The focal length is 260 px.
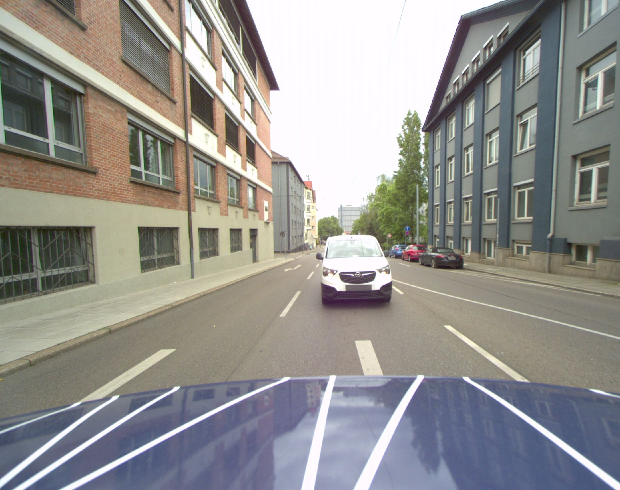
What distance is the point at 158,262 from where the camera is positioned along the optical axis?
10350 mm

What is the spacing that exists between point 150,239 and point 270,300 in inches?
209

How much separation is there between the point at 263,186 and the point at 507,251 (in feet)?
64.8

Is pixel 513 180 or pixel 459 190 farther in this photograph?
pixel 459 190

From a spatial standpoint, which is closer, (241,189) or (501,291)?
(501,291)

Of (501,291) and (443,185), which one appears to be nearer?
(501,291)

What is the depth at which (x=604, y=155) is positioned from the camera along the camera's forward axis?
9342 millimetres

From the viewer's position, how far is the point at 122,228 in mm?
8536

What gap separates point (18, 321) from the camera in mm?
5898

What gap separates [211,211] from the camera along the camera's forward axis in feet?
47.1

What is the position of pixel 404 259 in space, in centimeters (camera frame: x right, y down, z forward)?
(892, 139, 2353)

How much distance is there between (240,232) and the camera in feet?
62.6

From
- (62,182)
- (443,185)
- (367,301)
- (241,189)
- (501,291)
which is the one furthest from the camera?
(443,185)

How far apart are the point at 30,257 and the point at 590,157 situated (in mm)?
18525

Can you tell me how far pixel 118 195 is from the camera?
27.9 feet

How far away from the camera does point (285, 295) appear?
8.82 metres

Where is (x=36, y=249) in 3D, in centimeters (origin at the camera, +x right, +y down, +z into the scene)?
(-623, 10, 661)

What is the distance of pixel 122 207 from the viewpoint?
339 inches

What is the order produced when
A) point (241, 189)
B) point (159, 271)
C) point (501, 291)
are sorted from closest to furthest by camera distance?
point (501, 291), point (159, 271), point (241, 189)

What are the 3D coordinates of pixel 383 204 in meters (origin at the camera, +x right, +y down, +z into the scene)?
(13.87, -7.49, 47.50)

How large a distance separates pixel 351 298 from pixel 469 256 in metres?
17.2

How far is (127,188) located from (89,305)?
3633 mm

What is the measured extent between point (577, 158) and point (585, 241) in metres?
3.68
